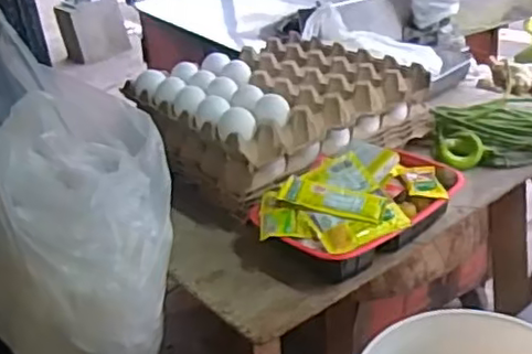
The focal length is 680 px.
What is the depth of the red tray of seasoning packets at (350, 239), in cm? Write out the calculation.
Opposite edges: (248, 221), (462, 177)
Real size ≈ 22.5 cm
Size in the image = √((462 − 248)² + (221 − 177)²) = 218 px
Distance = focal length × real size / size in the image = 680 × 22.5 / 218 = 70.2 cm
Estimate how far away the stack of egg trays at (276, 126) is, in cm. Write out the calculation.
Opposite edges: (176, 173), (420, 65)
Real size ≈ 34.6 cm
Size in the image = √((420 − 176)² + (173 − 65)²) = 267 px
Distance = focal length × real size / size in the image = 680 × 34.6 / 267 = 88.1 cm
